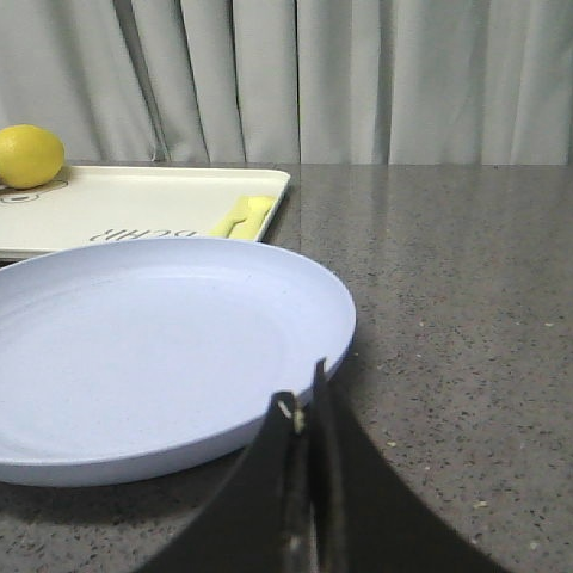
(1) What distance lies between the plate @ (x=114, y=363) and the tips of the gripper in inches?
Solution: I'd put it at 8.8 inches.
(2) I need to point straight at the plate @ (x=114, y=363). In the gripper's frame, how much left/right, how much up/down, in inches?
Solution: Shift 4.0 inches to the left and 3.4 inches down.
